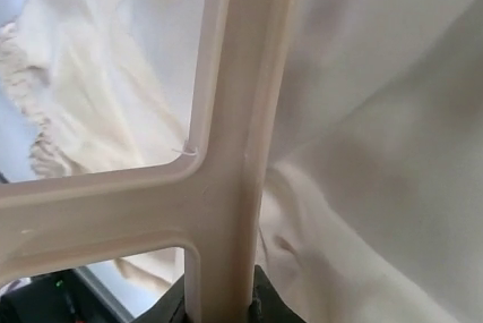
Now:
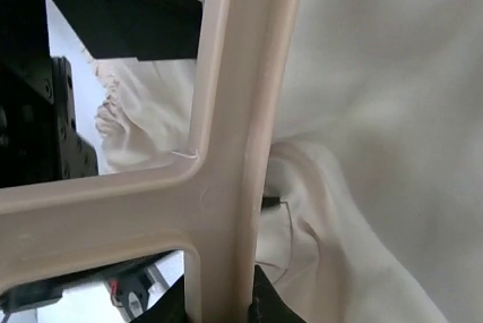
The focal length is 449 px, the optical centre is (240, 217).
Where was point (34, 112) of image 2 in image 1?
moved
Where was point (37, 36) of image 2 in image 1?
moved
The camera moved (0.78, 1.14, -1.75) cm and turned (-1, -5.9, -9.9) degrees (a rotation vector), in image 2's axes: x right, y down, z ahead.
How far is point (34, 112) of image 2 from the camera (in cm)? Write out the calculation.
Match in image 1: it moved, so can't triangulate
Depth ≈ 16.2 cm
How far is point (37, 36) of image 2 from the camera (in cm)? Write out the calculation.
Match in image 1: it moved, so can't triangulate
Depth ≈ 15.7 cm
